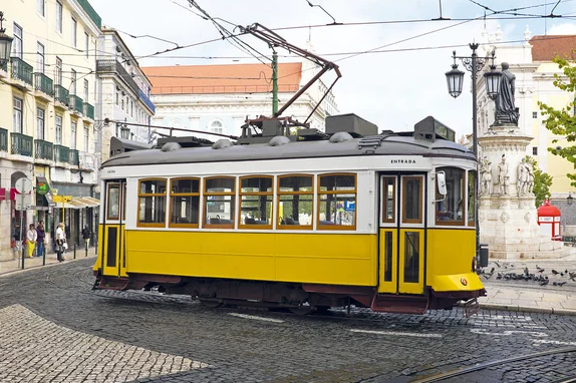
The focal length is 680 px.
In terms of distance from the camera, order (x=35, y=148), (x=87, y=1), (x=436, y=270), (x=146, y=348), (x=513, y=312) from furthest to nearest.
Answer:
(x=87, y=1) → (x=35, y=148) → (x=513, y=312) → (x=436, y=270) → (x=146, y=348)

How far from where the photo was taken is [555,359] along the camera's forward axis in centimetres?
844

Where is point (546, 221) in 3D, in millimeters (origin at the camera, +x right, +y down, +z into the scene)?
(13853, 1587, 36256)

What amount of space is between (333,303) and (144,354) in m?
3.90

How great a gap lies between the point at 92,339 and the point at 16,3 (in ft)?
79.0

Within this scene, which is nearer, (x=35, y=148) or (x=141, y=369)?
(x=141, y=369)

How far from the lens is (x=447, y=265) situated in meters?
10.6

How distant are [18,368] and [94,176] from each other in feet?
122

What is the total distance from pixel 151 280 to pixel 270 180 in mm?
3288

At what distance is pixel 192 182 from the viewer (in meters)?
12.6

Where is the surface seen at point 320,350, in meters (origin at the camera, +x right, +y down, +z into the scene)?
(0.43, 2.10, 8.97)

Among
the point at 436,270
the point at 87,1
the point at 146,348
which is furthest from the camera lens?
the point at 87,1

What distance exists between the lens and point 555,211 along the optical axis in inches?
1440

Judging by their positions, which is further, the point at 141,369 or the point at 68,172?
the point at 68,172

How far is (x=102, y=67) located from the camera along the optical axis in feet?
151

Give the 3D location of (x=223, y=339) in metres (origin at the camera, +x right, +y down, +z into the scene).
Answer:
(-0.92, 2.11, 9.68)

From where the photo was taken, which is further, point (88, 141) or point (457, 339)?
point (88, 141)

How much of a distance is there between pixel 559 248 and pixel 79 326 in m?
23.4

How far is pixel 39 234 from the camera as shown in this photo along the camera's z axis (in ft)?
94.7

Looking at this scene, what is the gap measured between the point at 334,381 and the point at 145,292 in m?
9.39

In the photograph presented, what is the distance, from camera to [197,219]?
41.1 ft

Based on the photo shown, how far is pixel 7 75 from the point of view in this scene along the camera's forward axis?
93.2 ft

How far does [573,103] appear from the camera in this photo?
17211 millimetres
